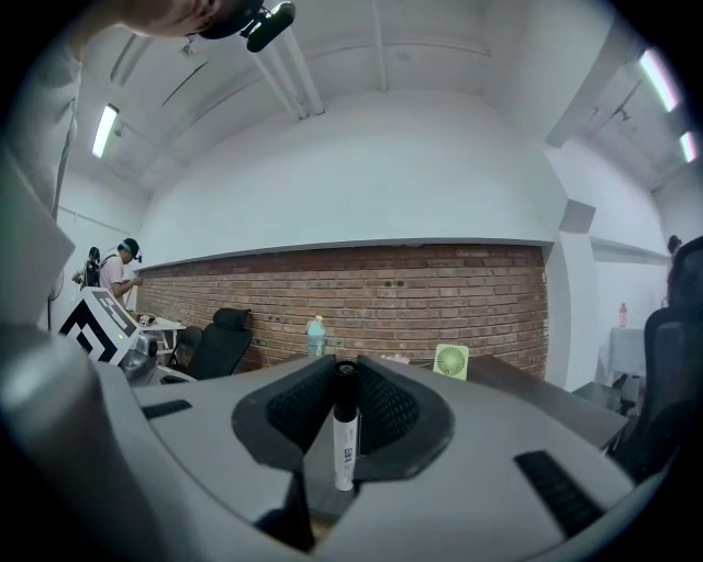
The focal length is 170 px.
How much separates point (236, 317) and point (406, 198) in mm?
1303

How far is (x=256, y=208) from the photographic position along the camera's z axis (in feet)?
3.54

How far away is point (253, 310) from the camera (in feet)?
3.65

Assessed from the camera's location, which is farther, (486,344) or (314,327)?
(486,344)

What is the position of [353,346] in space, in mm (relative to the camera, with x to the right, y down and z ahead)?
(14, 406, 936)

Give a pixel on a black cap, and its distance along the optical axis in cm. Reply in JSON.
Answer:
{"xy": [346, 392], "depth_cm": 9.8}

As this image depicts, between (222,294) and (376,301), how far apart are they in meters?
1.26

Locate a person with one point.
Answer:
(119, 276)

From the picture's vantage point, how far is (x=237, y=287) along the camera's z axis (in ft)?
3.86

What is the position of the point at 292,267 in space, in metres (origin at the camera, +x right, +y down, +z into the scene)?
(-0.398, -0.071, 1.099)

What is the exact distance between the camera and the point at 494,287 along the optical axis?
82.1 centimetres

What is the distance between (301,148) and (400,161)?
2.574ft

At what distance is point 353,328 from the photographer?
3.127ft

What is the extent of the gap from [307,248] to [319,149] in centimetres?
78.6

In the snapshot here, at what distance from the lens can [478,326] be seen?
809 mm

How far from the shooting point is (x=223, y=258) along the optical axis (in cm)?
126.0

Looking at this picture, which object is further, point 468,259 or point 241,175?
point 241,175

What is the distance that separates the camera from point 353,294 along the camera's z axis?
0.99 m

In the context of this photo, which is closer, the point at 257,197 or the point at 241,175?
the point at 257,197
